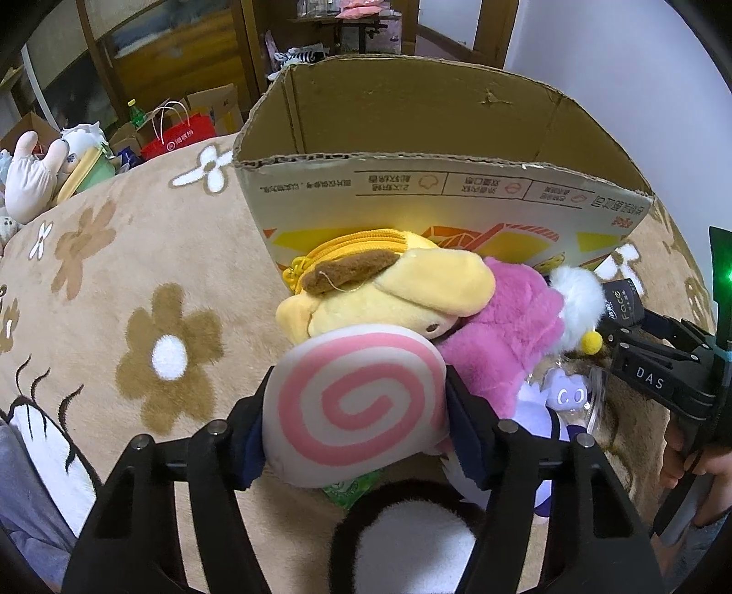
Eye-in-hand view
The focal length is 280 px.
Prompt: Determine whether point (145, 142) is positioned at a distance of less than 18 in from the camera. Yes or no?
Response: No

Prompt: Determine whether point (405, 423) is positioned at a distance of less than 2 in from the camera. Yes or no?
Response: No

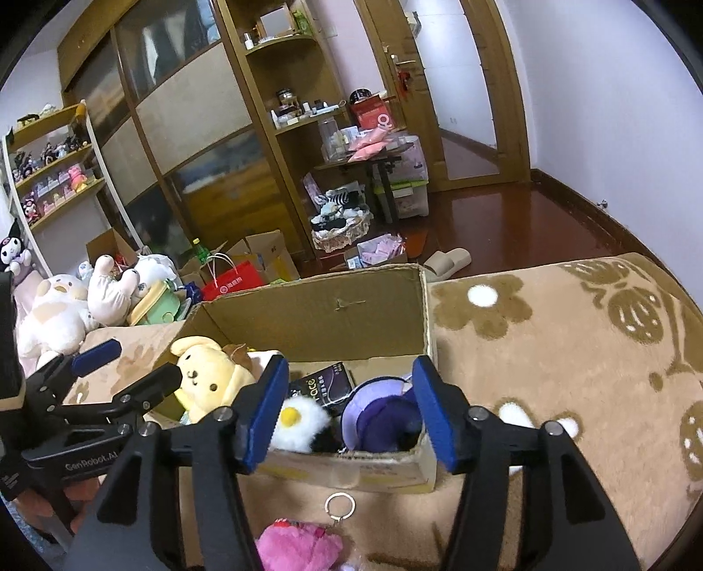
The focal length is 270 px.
Prompt: Determine whether point (568, 297) is positioned at a distance of less than 7.1 in from the camera. Yes or no?
Response: No

Prompt: Determine whether point (254, 226) is positioned at a distance of less than 39 in from the camera. Yes or no?
Response: No

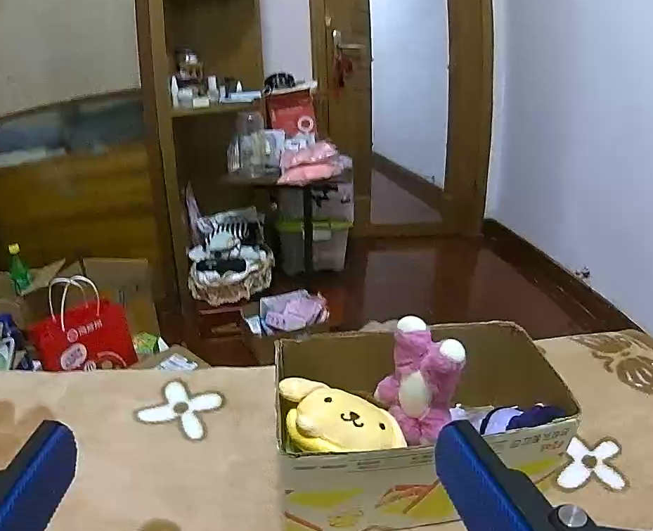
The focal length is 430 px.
Prompt: Determine whether point (169, 458) is positioned at a distance of less than 30 in from the camera. Yes or no?
Response: Yes

Prompt: Determine whether point (448, 181) is positioned at a distance of less than 60 in from the camera. Yes or no?
Response: No

